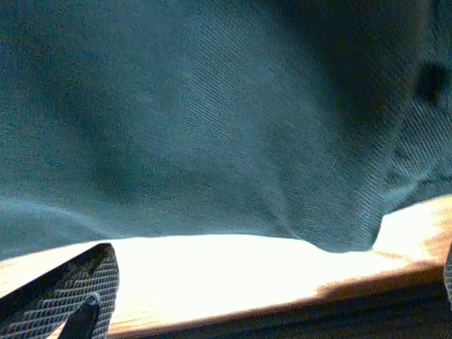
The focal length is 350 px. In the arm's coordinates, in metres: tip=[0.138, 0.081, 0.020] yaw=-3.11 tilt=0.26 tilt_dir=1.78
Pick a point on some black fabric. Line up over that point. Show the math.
Black fabric: at (184, 89)
Where the gripper would land: (275, 195)
Offset right in the picture ≈ -0.024 m
Offset up in the picture ≈ 0.037 m
Picture right, in the arm's axes = (cos(yaw), sin(yaw)) = (cos(-3.11), sin(-3.11)) = (-1.000, -0.032)
Picture up, in the arm's axes = (-sin(yaw), cos(yaw)) = (0.032, -1.000)
Move = offset right × picture right + offset up × picture up = -0.024 × (-1.000, -0.032) + 0.037 × (0.032, -1.000) = (0.025, -0.036) m
New position = tip + move = (0.138, 0.081) + (0.025, -0.036) = (0.163, 0.045) m
Length of the move = √(0.025² + (-0.036)²) = 0.044 m
Lined up to begin with (within 0.02 m)? 0.044 ≥ 0.02, so no
